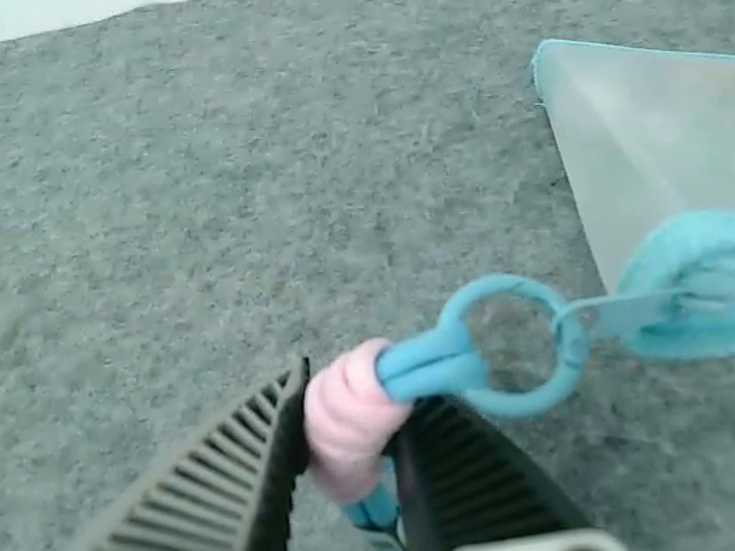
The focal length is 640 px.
Depth of the spot at [513, 523] from the viewer? Tell me briefly.

Around 8.2 centimeters.

For this image, determine the depth of the spot at [221, 244]. Answer in a sentence.

It's 27.8 centimeters away.

The spot at [258, 92] closer than the spot at [731, 425]?

no

Give me the range from the camera to the spot at [575, 23]. Tell me briefly.

Approximately 32.6 centimeters.

how far between the spot at [221, 244] and the spot at [575, 23]
Tell me briefly.

Best guess: 21.2 centimeters.

Using depth, how far is the spot at [442, 190] from the spot at [731, 425]? Tell me briefly.

~13.9 centimeters

At what distance from the camera does the spot at [442, 190] appear? Tell me briefly.

Approximately 27.1 centimeters.

